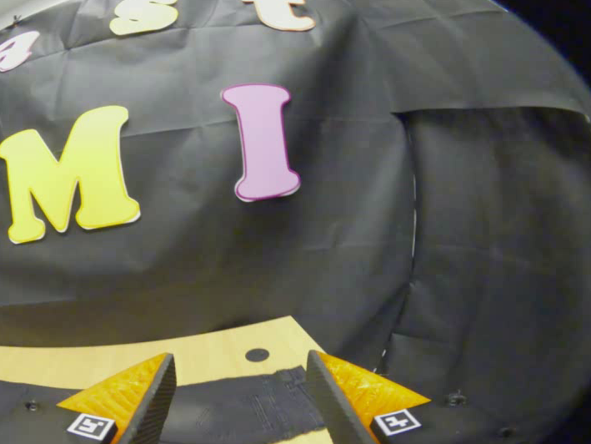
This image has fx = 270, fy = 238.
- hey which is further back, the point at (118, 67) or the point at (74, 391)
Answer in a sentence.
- Seen from the camera, of the point at (118, 67) and the point at (74, 391) the further one is the point at (118, 67).
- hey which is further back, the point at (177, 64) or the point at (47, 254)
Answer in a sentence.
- Seen from the camera, of the point at (177, 64) and the point at (47, 254) the further one is the point at (177, 64).
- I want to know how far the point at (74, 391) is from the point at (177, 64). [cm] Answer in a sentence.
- The Euclidean distance from the point at (74, 391) to the point at (177, 64) measures 85.5 cm.
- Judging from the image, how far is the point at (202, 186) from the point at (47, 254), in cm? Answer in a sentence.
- Taking depth into account, the point at (202, 186) and the point at (47, 254) are 41.1 cm apart.
